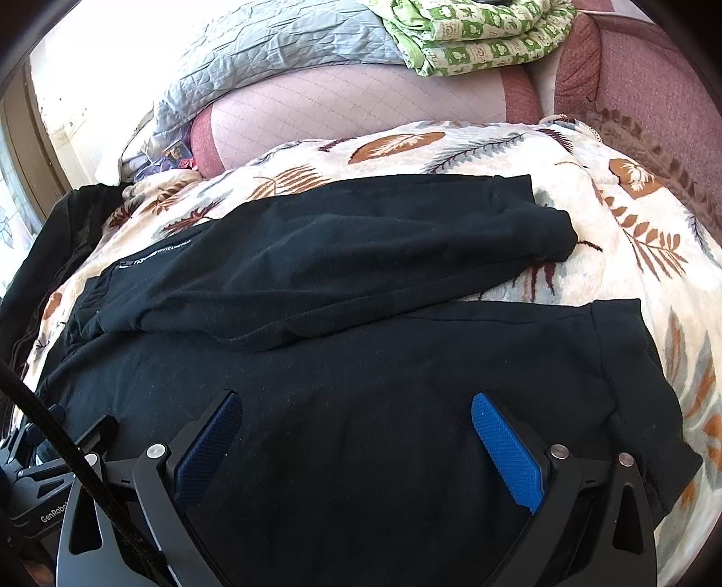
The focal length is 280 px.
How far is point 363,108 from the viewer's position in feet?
1.395

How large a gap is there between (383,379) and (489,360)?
1.91 inches

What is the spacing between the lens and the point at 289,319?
140 mm

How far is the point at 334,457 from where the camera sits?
10.1 cm

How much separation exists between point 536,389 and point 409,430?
5.7 centimetres

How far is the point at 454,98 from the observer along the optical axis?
0.391 meters

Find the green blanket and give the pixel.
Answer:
[474,32]

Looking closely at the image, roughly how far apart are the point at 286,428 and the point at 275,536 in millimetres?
50

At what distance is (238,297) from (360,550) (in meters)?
0.134

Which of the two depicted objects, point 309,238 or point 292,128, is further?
point 292,128

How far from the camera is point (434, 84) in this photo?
1.230ft

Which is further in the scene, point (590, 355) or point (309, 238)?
point (309, 238)

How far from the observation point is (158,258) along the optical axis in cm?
25.1

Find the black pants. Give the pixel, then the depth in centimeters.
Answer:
[361,361], 12.8 centimeters

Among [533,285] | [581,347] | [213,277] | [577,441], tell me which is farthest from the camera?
[213,277]

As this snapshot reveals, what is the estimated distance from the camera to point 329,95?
1.346 feet

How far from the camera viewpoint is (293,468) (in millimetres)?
101

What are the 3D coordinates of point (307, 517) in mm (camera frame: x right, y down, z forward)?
(-19, 80, 85)

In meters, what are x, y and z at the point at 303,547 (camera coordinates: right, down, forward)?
(-0.020, 0.090, 0.076)
